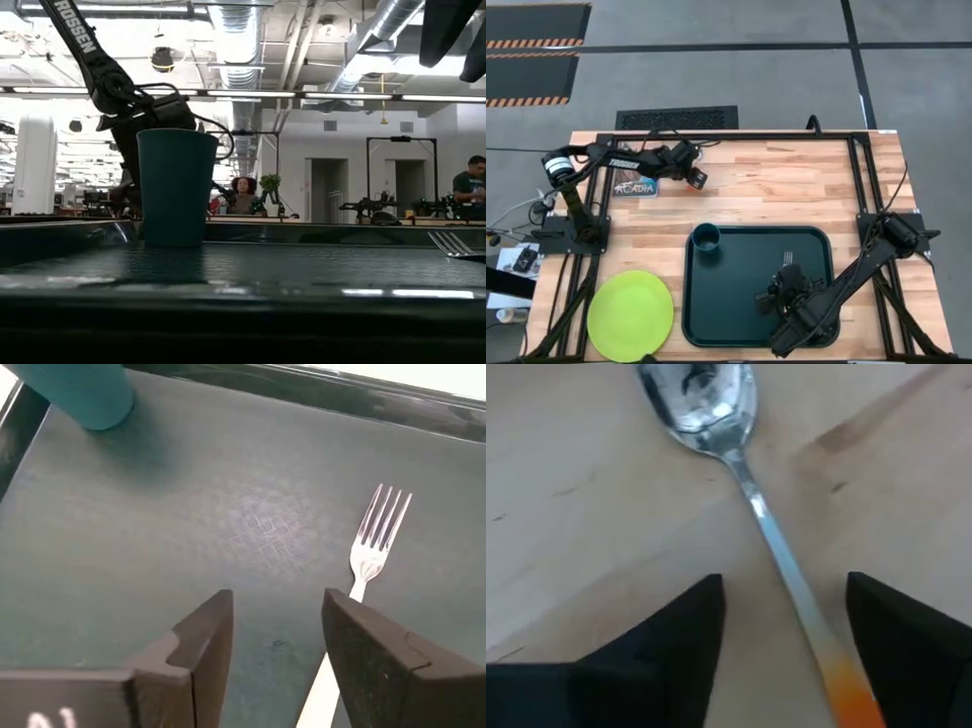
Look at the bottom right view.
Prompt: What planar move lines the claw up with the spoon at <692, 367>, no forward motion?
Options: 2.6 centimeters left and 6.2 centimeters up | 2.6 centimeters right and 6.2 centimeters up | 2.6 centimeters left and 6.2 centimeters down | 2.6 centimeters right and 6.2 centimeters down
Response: 2.6 centimeters left and 6.2 centimeters up

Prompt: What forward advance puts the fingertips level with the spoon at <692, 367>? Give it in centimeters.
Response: 1.6 centimeters

